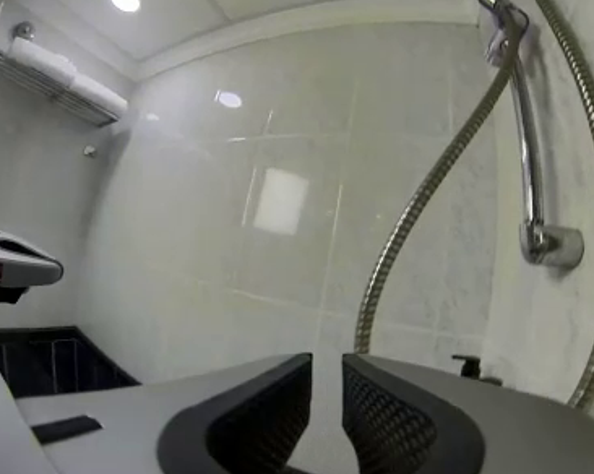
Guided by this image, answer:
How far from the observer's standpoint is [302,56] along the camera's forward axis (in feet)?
2.076

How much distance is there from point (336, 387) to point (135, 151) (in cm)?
106.8

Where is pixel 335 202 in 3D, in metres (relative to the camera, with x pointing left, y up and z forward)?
(-0.083, 0.076, 0.527)

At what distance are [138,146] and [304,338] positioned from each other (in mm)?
946

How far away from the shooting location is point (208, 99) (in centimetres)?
75.7

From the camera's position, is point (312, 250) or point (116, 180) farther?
point (116, 180)

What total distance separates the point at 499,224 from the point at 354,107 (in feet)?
1.381

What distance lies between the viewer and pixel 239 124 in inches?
26.64

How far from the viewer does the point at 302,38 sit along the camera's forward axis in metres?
0.646

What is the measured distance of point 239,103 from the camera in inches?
27.35

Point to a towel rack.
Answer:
[55,91]

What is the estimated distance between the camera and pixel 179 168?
0.750 meters

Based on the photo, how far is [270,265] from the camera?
56.6 centimetres

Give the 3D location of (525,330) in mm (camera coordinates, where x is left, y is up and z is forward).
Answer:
(-297, -129, 232)

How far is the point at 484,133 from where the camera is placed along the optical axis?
1.353 ft

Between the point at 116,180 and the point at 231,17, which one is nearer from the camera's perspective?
the point at 231,17

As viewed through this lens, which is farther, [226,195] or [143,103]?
[143,103]

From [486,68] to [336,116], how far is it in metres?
0.403
